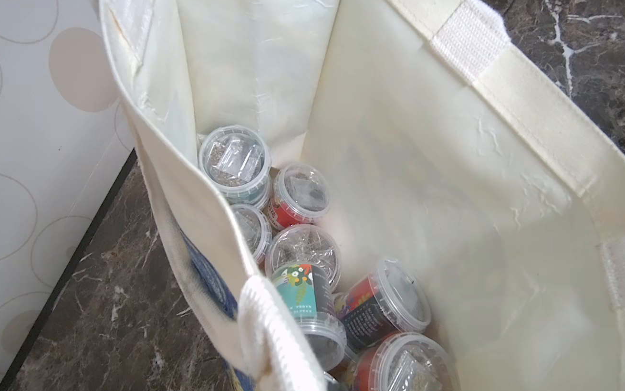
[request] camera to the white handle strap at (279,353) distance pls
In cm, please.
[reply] Close to 8.0 centimeters.
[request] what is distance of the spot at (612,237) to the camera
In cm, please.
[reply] Estimated at 15.4 centimeters.
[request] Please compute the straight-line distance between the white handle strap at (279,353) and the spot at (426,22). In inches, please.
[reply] I get 7.6 inches.
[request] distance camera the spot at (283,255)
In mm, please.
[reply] Roughly 287 millimeters.
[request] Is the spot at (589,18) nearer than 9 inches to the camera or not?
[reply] No.
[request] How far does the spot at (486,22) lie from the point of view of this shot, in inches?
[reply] That's 7.1 inches.
